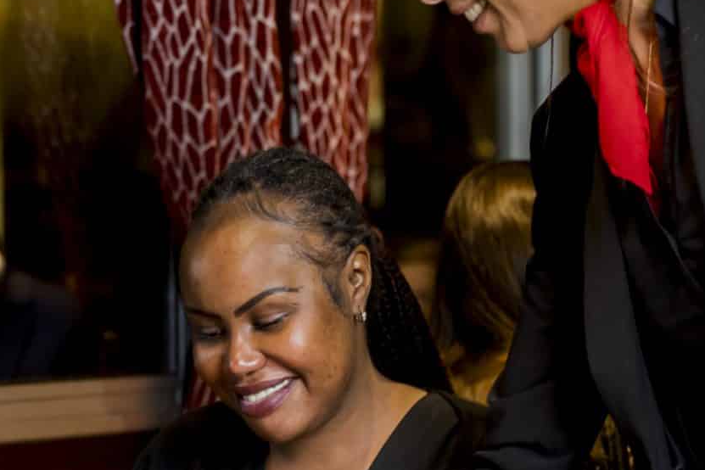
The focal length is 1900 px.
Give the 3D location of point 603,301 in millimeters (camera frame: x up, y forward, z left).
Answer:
(-67, 1914, -250)

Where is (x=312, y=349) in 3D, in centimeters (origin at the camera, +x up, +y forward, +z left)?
(-14, 226, 5)

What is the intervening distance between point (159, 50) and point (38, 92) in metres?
0.74

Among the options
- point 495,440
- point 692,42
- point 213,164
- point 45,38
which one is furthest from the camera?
point 45,38

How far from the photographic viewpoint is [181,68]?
143 inches

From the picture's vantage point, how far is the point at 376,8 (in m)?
4.35

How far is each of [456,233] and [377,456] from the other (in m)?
0.98

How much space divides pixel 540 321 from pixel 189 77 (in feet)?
5.33

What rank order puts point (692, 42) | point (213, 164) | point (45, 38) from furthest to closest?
point (45, 38) > point (213, 164) > point (692, 42)

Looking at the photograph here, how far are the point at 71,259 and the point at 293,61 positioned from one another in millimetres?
746

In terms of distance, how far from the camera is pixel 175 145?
3.64 meters

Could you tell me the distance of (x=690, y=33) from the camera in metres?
1.80

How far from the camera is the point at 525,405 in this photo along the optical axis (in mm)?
2140

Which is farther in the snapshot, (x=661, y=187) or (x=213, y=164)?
(x=213, y=164)

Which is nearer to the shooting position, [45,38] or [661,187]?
[661,187]

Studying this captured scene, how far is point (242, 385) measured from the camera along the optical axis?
7.39 feet

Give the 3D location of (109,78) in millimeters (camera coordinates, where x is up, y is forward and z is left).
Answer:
(356, 4322, 551)

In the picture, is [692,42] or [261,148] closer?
[692,42]

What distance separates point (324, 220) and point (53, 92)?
6.89ft

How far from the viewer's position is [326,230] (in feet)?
7.61

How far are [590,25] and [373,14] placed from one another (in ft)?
7.56

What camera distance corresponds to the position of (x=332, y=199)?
2.35 m

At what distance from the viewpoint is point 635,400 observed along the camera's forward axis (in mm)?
1882
